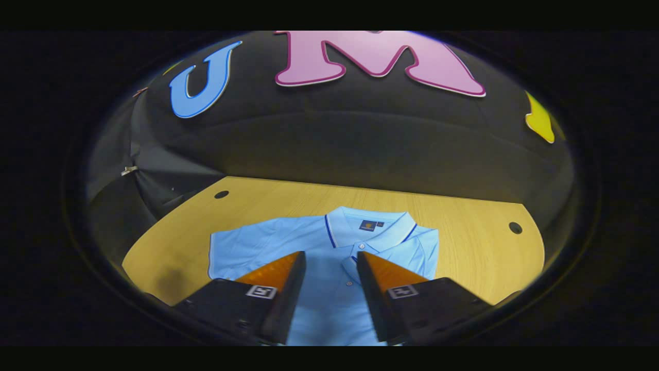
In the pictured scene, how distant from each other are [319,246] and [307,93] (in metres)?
0.332

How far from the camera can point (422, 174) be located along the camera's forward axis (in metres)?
0.326

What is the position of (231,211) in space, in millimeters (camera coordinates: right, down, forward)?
(-260, 39, 350)

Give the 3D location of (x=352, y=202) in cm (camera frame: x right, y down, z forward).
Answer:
(5.7, 1.2, 38.9)

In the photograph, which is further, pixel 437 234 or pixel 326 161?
pixel 326 161

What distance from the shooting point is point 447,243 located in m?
0.236

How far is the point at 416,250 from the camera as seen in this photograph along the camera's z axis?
0.231 m

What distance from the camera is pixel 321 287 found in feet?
0.634

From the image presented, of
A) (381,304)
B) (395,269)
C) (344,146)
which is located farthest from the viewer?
(344,146)

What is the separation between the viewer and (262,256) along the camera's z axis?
240mm

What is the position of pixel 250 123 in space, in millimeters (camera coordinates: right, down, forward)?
(-206, -219, 319)

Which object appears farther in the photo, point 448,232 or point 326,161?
point 326,161

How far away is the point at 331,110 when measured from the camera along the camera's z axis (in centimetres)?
25.9

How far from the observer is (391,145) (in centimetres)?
29.2

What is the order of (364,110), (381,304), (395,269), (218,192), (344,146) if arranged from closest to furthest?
(381,304) < (395,269) < (364,110) < (344,146) < (218,192)

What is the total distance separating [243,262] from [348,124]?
36.0 cm

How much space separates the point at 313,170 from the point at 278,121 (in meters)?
0.183

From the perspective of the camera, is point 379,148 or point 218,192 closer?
point 379,148

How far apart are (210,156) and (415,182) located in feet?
2.281

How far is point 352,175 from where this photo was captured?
407 millimetres

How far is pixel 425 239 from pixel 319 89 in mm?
385

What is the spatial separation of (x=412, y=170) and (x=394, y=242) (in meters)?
0.199

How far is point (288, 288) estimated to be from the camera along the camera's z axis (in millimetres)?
81
